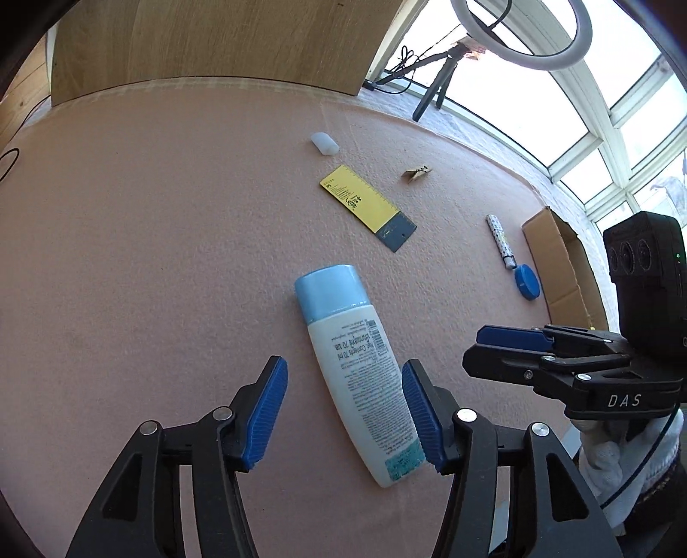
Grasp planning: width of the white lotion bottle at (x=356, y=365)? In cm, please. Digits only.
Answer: 4.4
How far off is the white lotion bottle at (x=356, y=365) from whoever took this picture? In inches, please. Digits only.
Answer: 5.7
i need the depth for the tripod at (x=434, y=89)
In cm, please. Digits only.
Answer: 35.1
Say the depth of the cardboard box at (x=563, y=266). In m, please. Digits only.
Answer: 0.287
